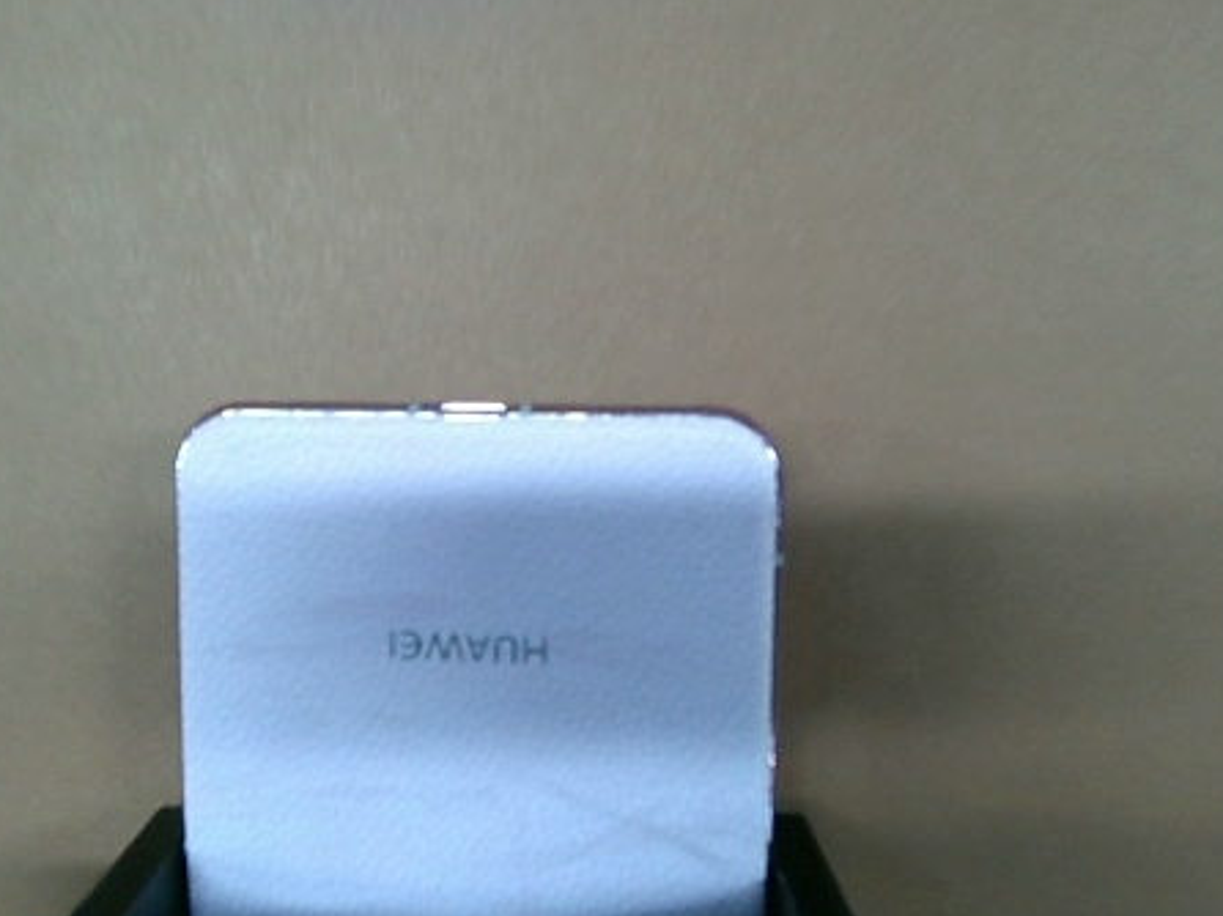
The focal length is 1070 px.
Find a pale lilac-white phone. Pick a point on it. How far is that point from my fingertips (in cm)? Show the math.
Where the fingertips would meet: at (491, 851), depth ≈ 16.4 cm
Pale lilac-white phone: at (478, 623), depth ≈ 13.0 cm
Ahead = object depth - fingertip depth = 13.0 - 16.4 = -3.4 cm
Right of the fingertips ≈ 0.1 cm
Down from the fingertips ≈ -4.0 cm
Total distance = √(ahead² + right² + down²) = √((-3.4)² + 0.1² + (-4.0)²) = 5.3 cm
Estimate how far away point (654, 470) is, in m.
0.13
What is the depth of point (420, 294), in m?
0.15
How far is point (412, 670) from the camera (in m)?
0.13
